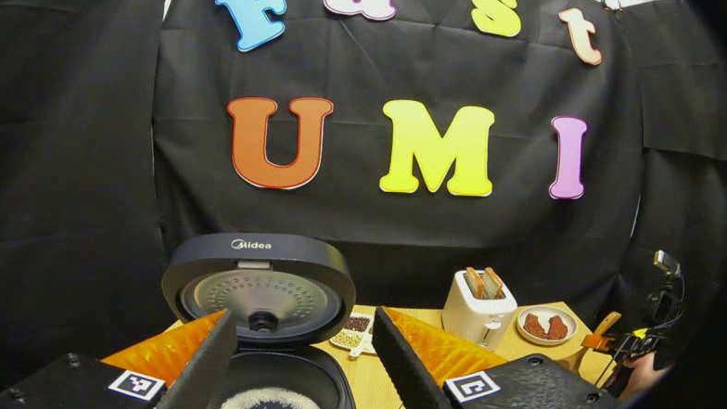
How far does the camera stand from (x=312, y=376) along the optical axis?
1.182ft

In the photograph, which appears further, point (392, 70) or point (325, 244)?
point (392, 70)

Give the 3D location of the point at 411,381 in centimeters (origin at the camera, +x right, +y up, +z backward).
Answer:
(2.1, -7.5, -9.1)

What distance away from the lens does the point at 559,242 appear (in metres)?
0.799

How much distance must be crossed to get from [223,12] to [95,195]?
2.590 ft

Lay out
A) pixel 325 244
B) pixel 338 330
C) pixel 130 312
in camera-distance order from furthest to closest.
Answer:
pixel 130 312 > pixel 338 330 > pixel 325 244

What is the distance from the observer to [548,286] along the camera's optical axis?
817 millimetres

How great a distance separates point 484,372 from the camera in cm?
7.6

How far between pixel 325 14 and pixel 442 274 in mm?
986

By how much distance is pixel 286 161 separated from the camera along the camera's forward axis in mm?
832

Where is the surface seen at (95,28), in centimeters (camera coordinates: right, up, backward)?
(-71.1, 55.1, -40.5)

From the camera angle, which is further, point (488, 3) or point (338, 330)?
point (488, 3)

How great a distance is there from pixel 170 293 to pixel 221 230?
62.4 centimetres

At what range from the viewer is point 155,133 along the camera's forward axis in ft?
2.411

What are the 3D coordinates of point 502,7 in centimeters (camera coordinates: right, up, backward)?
(51.1, 72.4, -70.3)

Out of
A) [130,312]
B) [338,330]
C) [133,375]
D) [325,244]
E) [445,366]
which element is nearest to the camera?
[133,375]

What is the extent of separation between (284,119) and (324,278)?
2.190 ft

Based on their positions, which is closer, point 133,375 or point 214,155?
point 133,375

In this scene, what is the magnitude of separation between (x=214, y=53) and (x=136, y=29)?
29.3 centimetres

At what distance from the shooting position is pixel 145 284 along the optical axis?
752mm

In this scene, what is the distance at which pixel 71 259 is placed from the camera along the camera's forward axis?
49.4cm

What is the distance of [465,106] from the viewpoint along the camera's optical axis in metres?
0.803

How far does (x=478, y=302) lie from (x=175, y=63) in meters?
1.113
